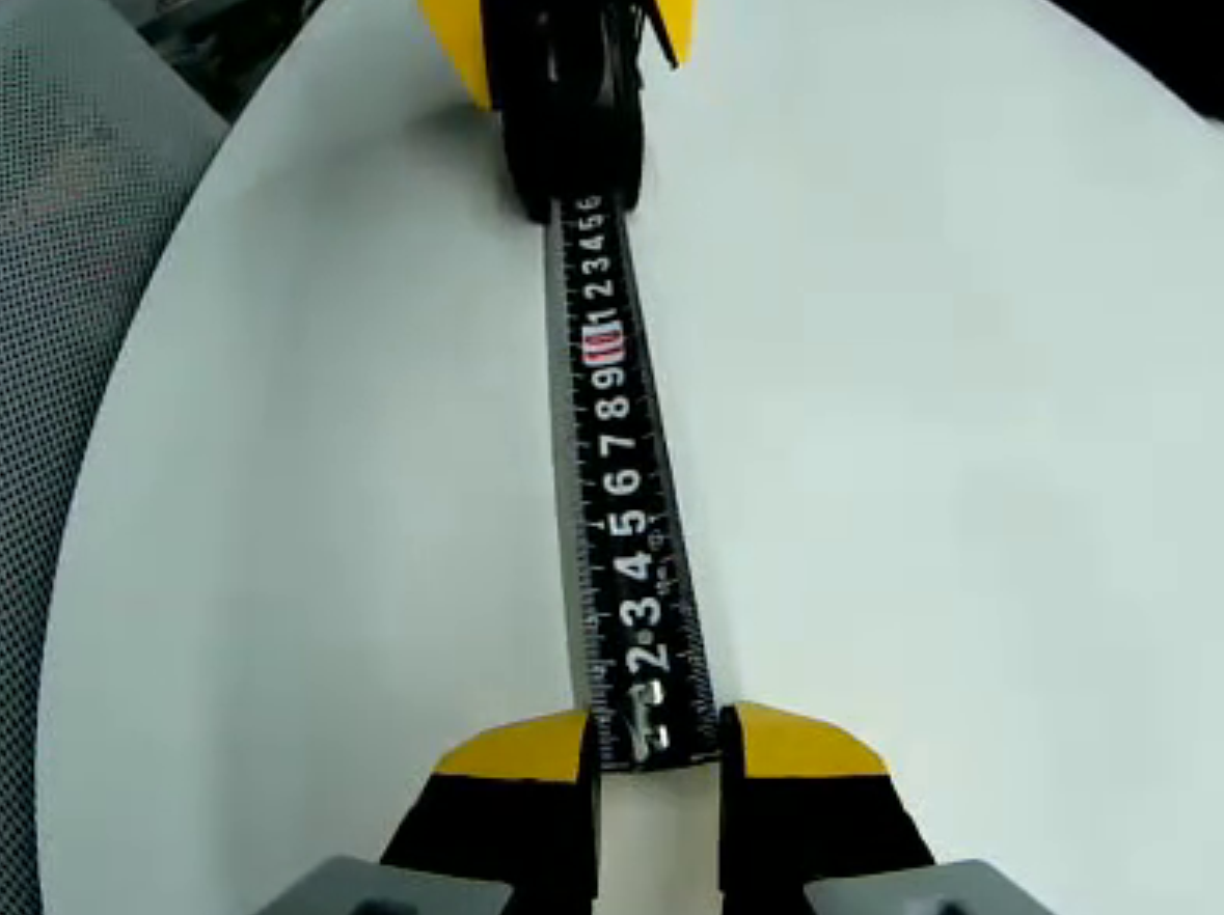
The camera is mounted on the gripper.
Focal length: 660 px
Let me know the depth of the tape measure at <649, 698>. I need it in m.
I'd estimate 0.115 m.
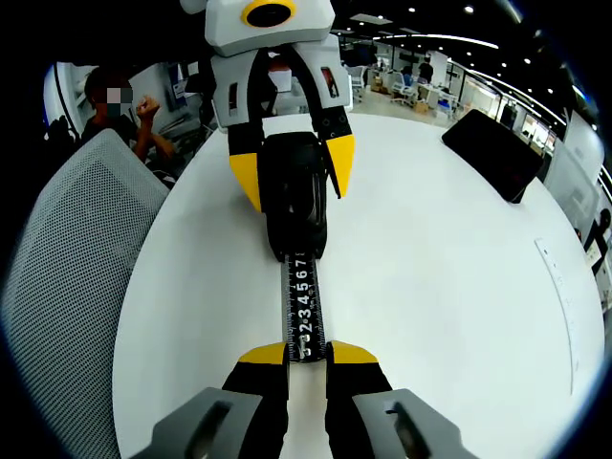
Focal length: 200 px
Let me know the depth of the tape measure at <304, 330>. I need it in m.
I'd estimate 0.121 m.
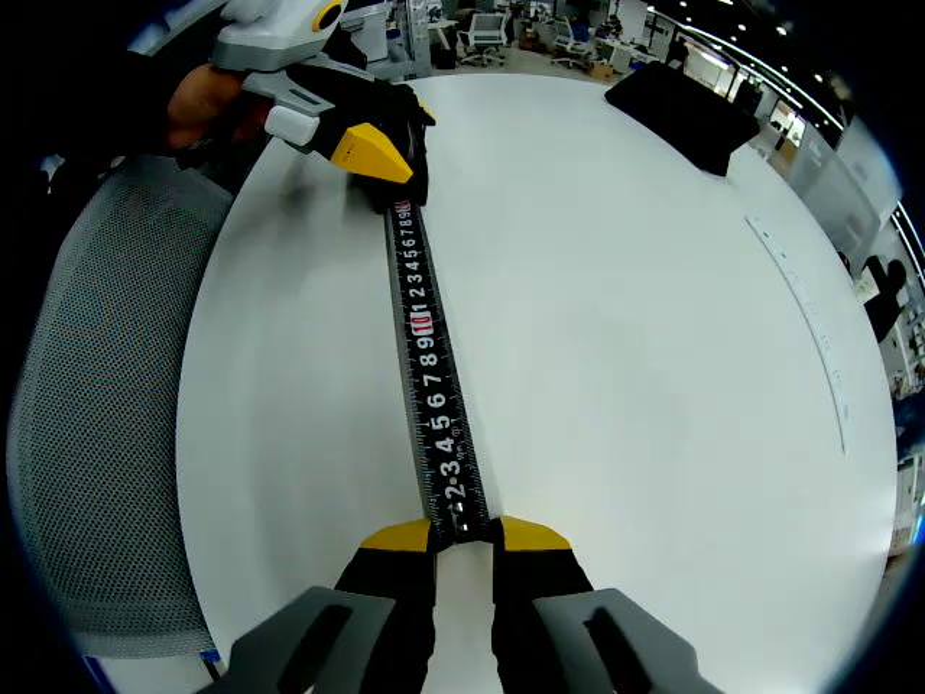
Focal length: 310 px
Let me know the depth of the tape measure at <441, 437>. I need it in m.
I'd estimate 0.120 m.
